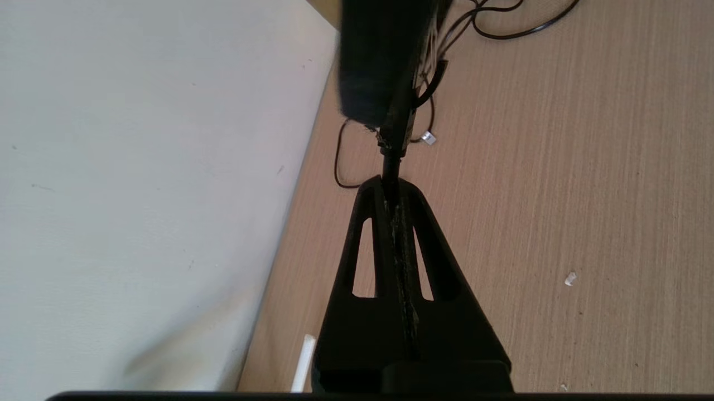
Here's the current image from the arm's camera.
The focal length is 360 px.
- depth to the spot at pixel column 59, row 231 (millimeters): 351
- depth to the spot at pixel column 132, row 290 (millimeters): 396
- depth to the spot at pixel column 117, row 362 (millimeters): 387
